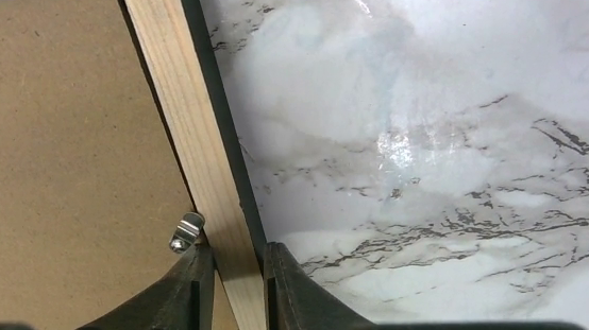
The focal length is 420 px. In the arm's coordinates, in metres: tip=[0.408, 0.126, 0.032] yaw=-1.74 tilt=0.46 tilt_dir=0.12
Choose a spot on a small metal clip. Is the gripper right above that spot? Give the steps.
Small metal clip: pixel (188, 228)
Spot straight below the gripper: (239, 253)
Error right in the picture ~ -0.018 m
Error up in the picture ~ 0.008 m
Picture right, in the arm's axes = (cos(yaw), sin(yaw)) = (cos(-1.74), sin(-1.74)) = (-0.168, -0.986)
Picture up, in the arm's axes = (-sin(yaw), cos(yaw)) = (0.986, -0.168)
Move = error right * picture right + error up * picture up = -0.018 * (-0.168, -0.986) + 0.008 * (0.986, -0.168) = (0.011, 0.016) m
Goal = tip + move = (0.408, 0.126) + (0.011, 0.016) = (0.419, 0.142) m
Length of the move = sqrt(0.011**2 + 0.016**2) = 0.019 m
Lined up (within 0.02 m)? 0.019 < 0.02, so yes
